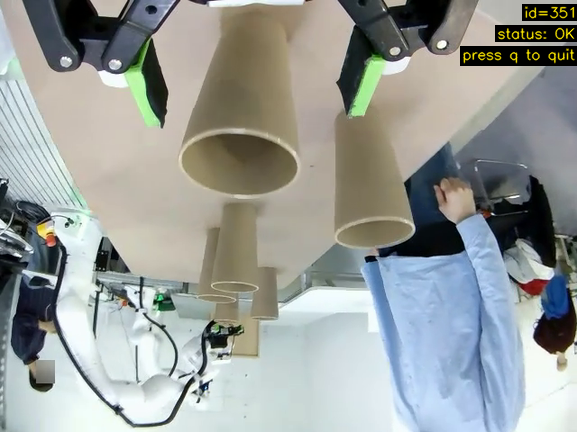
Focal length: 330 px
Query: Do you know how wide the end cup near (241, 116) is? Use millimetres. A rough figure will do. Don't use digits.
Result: seventy-one millimetres
